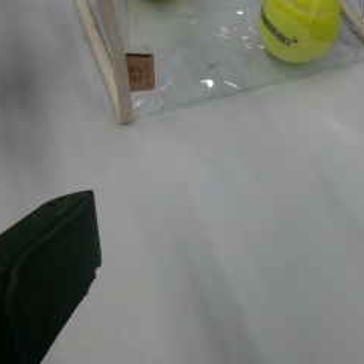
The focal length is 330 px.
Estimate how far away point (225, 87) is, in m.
0.276
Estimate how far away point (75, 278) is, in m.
0.074
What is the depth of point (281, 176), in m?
0.238
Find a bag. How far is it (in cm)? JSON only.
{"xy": [114, 68], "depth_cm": 20.7}
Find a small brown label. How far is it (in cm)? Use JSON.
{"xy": [140, 72], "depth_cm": 21.7}
